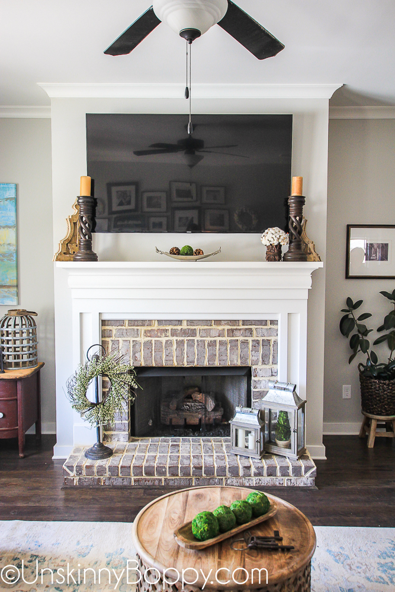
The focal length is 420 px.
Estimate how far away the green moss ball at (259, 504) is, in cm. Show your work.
Edge pixels: (253, 491), (263, 514)
True size ≈ 9.9 cm
Size in the image = √((263 - 253)² + (514 - 491)²) = 25 px
Depth = focal length · true size / size in the image = 420 · 9.9 / 25 = 166.3 cm
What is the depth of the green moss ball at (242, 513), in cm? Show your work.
Edge pixels: (241, 499), (241, 524)
True size ≈ 9.3 cm
Size in the image = 524 - 499 = 25 px
Depth = focal length · true size / size in the image = 420 · 9.3 / 25 = 156.2 cm
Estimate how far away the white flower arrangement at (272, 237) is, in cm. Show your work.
Edge pixels: (260, 236), (288, 236)
True size ≈ 19.1 cm
Size in the image = 288 - 260 = 28 px
Depth = focal length · true size / size in the image = 420 · 19.1 / 28 = 286.5 cm
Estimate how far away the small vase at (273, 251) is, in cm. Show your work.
Edge pixels: (273, 244), (273, 261)
True size ≈ 11.8 cm
Size in the image = 261 - 244 = 17 px
Depth = focal length · true size / size in the image = 420 · 11.8 / 17 = 291.5 cm
